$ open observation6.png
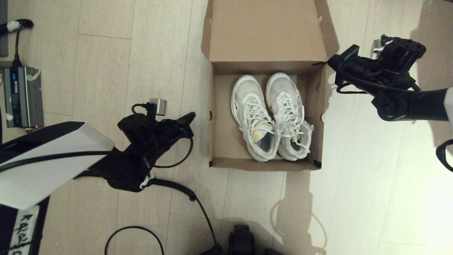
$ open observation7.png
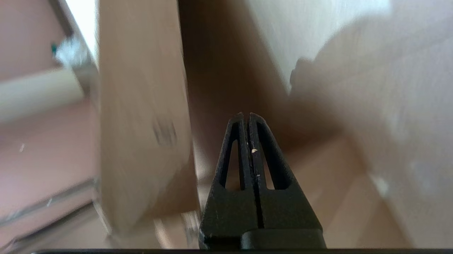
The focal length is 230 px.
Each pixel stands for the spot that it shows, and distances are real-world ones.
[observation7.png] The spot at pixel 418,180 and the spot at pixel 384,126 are 3 centimetres apart.
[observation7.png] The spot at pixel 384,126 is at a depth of 13 centimetres.
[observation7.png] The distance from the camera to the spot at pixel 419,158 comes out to 12 centimetres.
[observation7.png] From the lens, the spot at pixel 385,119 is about 13 centimetres away.
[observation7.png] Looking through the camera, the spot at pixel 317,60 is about 14 centimetres away.
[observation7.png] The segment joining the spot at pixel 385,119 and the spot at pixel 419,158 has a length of 3 centimetres.
